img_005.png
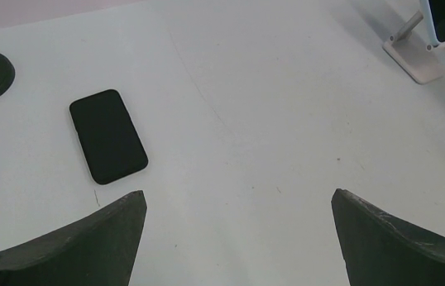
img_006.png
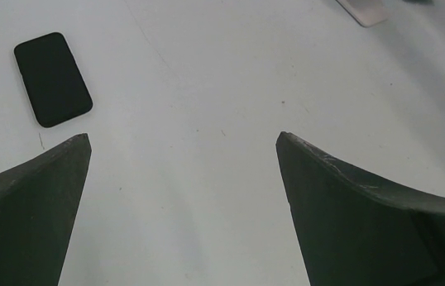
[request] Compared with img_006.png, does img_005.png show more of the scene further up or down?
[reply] Up.
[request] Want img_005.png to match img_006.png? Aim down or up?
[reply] Down.
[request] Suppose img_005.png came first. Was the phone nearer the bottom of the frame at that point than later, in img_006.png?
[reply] Yes.
